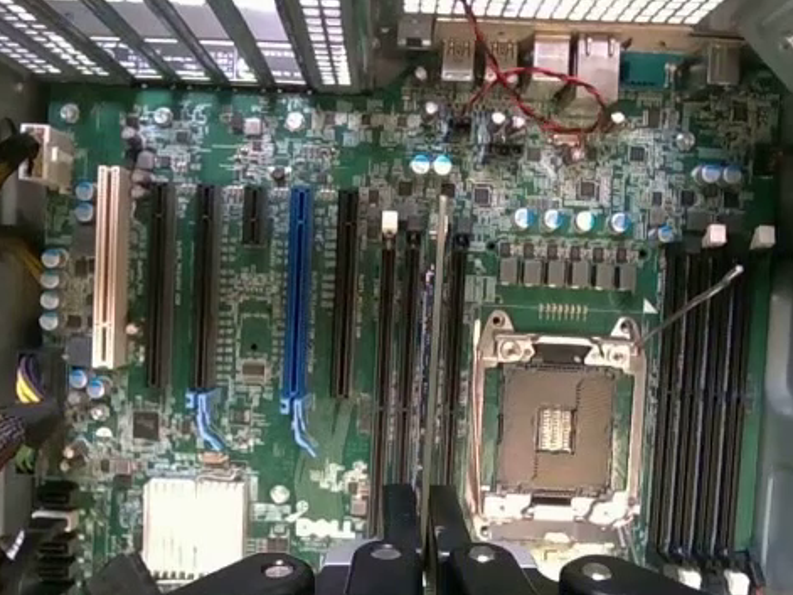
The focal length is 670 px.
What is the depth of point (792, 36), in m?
0.217
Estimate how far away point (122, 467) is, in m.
0.297
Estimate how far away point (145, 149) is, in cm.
29.2
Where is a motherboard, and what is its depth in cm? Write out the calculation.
Location: (314, 302)
Endpoints: (44, 338), (762, 317)
Apparent span = sqrt((762 - 44)**2 + (338 - 317)**2) = 718 px
Actual span ~ 32.0 cm
Depth = focal length * actual span / apparent span = 670 * 32.0 / 718 = 29.9 cm
